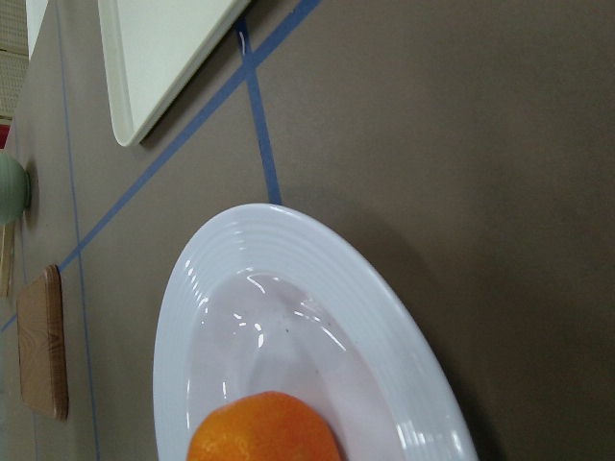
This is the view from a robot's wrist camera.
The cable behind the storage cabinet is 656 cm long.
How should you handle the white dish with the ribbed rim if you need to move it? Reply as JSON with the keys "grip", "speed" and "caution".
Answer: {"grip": "hold the rim firmly but gently", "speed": "slow", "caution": "keep it level so that nothing rolls off"}
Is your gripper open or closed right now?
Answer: It can't be told, because no gripper fingers are visible in the photo.
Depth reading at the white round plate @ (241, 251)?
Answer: That's 20.6 cm.
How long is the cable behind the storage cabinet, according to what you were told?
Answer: 656 cm
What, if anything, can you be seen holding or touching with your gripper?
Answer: Nothing that can be seen
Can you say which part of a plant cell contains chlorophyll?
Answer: The chloroplasts
